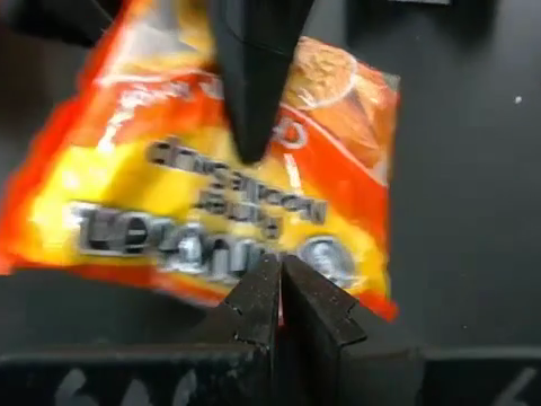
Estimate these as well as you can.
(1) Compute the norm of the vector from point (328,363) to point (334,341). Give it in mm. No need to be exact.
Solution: About 6 mm.
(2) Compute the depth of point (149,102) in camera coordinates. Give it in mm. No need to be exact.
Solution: About 101 mm.
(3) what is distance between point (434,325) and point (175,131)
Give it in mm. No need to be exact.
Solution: About 113 mm.
